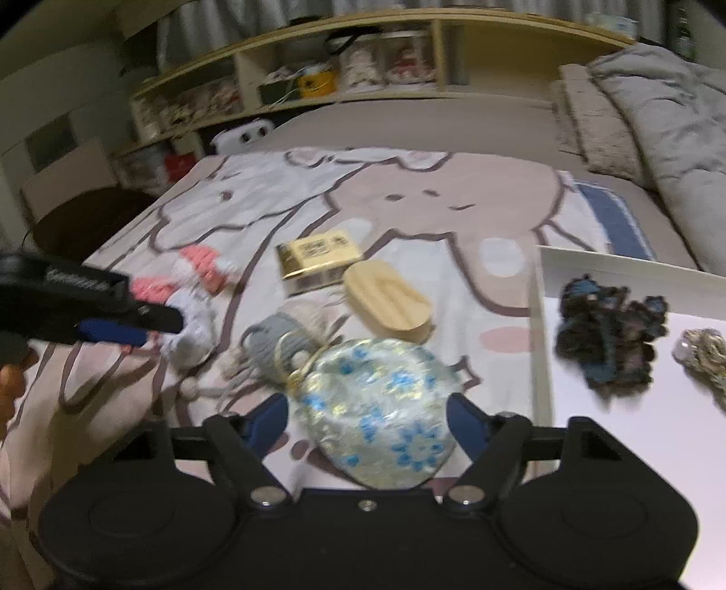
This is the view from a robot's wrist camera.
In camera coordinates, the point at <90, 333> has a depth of 0.181 m.
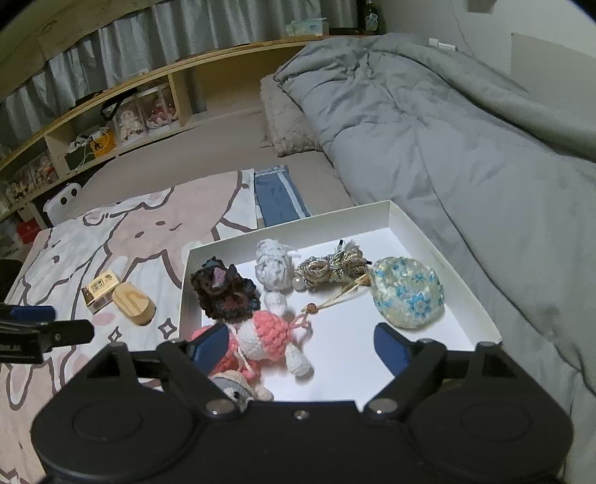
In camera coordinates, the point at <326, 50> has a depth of 0.641 m.
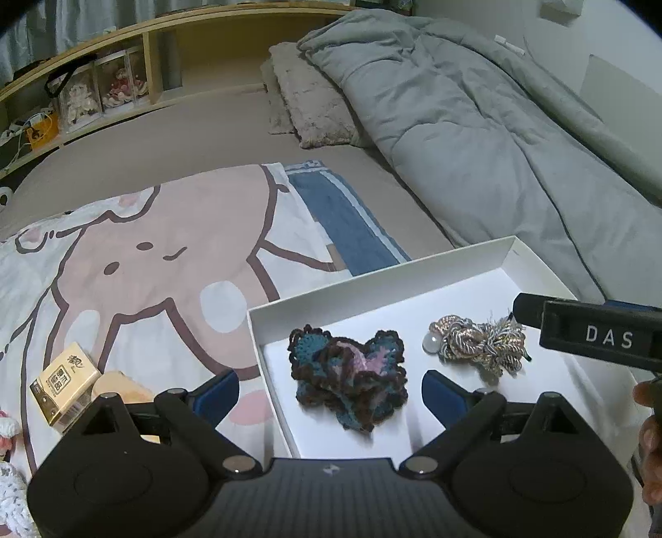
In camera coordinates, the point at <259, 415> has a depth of 0.226 m.
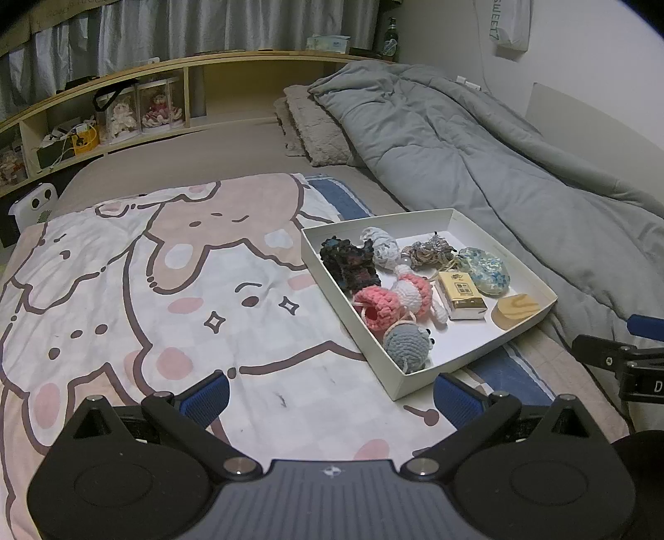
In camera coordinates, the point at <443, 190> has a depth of 0.568 m.
